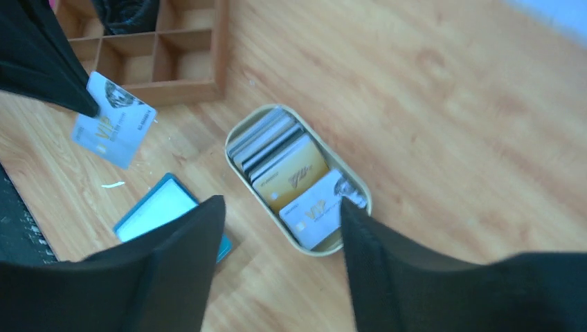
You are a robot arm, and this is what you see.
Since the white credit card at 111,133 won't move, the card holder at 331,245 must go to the left in the image to meet it.
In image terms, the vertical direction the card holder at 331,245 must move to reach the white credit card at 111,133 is up.
